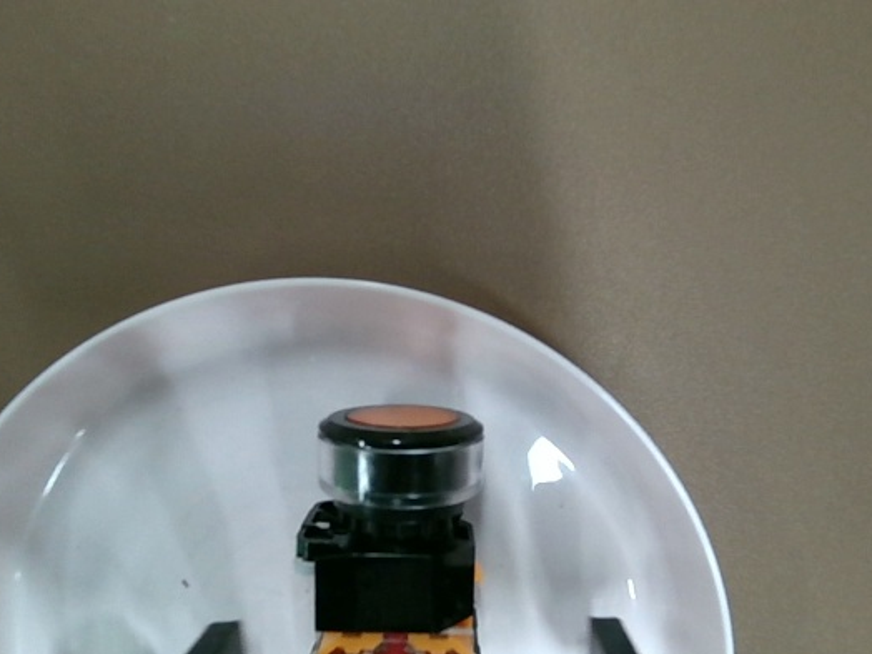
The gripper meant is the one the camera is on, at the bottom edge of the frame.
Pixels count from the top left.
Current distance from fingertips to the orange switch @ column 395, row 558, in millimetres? 50 mm
